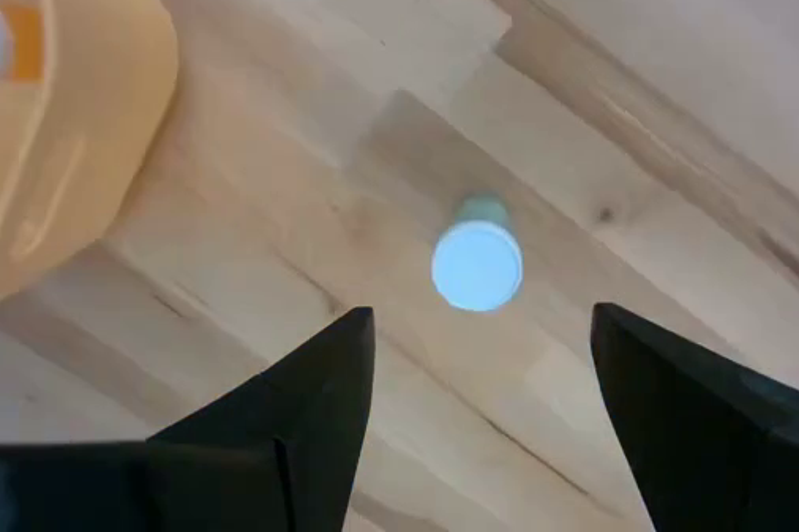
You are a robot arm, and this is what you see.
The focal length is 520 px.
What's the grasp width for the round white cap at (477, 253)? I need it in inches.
1.0
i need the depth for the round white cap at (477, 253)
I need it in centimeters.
15.1
